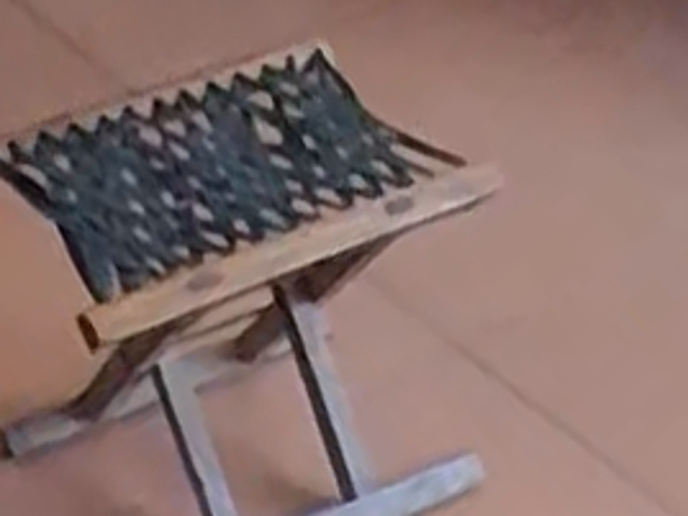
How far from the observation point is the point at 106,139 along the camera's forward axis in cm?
119.0

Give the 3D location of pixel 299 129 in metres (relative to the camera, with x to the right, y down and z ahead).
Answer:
(-0.034, -0.096, 1.198)

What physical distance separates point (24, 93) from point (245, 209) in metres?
0.75

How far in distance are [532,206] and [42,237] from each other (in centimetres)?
54.7

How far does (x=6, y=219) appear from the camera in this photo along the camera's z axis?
170.5cm

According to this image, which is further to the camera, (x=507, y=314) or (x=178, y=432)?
(x=507, y=314)

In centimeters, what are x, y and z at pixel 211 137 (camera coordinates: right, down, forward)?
(-9.9, -9.0, 119.0)

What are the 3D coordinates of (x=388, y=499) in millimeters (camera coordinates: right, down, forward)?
(35, 189, 1240)

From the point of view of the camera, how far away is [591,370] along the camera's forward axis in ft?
4.67

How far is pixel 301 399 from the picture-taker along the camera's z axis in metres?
1.36

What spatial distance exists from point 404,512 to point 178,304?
1.037 feet

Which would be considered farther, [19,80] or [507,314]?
[19,80]

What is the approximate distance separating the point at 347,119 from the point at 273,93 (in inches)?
2.78

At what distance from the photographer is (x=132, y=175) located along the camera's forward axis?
3.805 ft

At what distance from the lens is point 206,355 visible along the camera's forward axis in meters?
1.35

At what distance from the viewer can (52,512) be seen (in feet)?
4.09

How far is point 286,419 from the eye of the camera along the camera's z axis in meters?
1.35

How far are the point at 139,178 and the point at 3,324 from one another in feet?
1.96

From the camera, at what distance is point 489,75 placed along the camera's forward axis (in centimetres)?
228.9

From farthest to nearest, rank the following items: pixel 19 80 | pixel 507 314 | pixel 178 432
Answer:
pixel 19 80, pixel 507 314, pixel 178 432

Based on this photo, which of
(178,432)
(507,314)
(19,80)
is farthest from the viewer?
(19,80)

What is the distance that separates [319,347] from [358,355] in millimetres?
167
